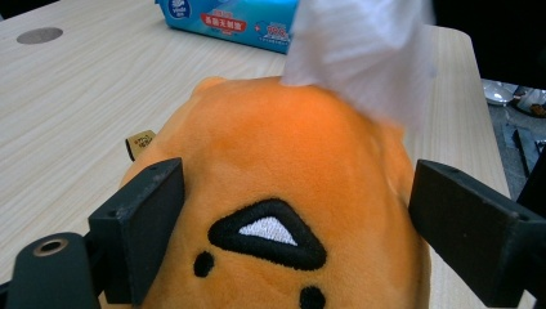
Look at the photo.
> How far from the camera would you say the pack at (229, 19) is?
32.3 cm
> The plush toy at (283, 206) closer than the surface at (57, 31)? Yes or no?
yes
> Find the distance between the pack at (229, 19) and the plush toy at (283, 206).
30.2 cm
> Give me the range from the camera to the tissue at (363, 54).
9.6 cm
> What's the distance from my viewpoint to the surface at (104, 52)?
32.5 cm
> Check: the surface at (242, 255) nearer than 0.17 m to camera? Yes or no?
yes
